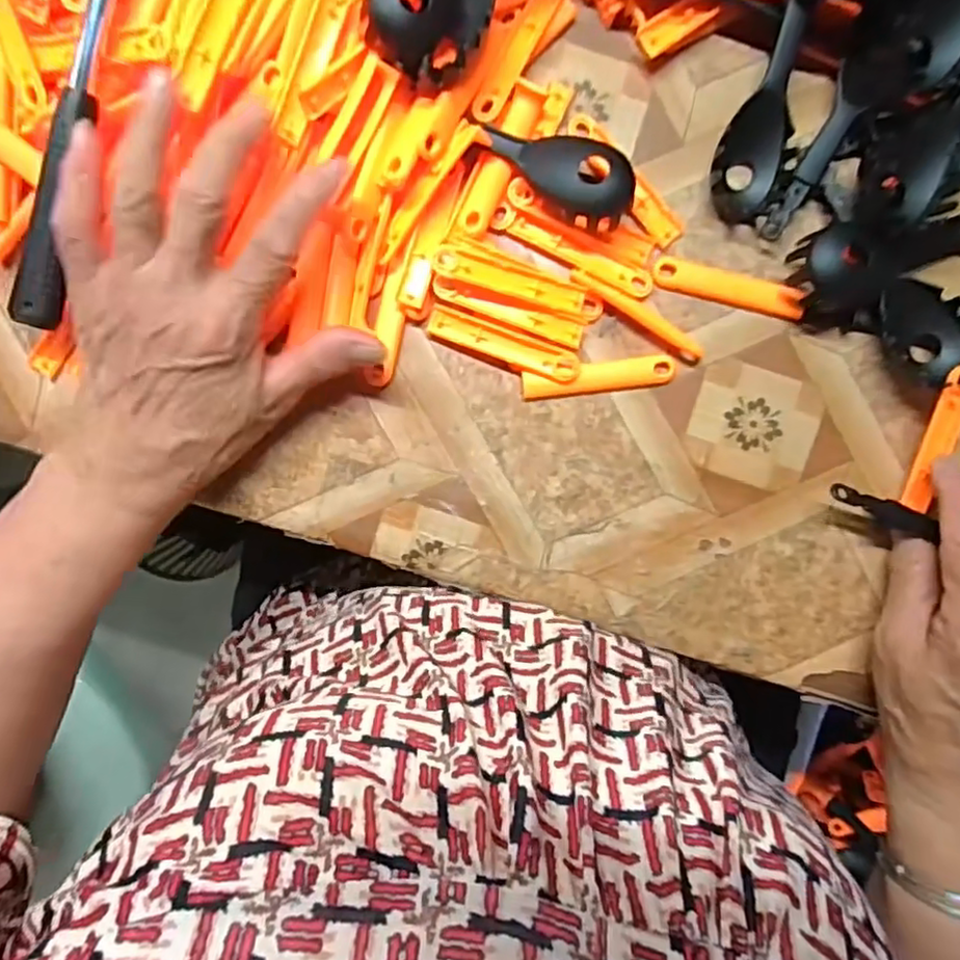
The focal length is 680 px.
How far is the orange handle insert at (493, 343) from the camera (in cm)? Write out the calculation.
Opposite edges: (428, 317), (577, 376)
Real span: about 7.8 cm
Apparent span = sqrt((577 - 428)^2 + (376 - 317)^2) = 160 px
Depth = focal length * real span / apparent span = 680 * 7.8 / 160 = 33.1 cm
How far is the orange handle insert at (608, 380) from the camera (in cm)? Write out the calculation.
Opposite edges: (522, 387), (675, 368)
Real span: about 7.7 cm
Apparent span = sqrt((675 - 522)^2 + (387 - 368)^2) = 154 px
Depth = focal length * real span / apparent span = 680 * 7.7 / 154 = 34.0 cm
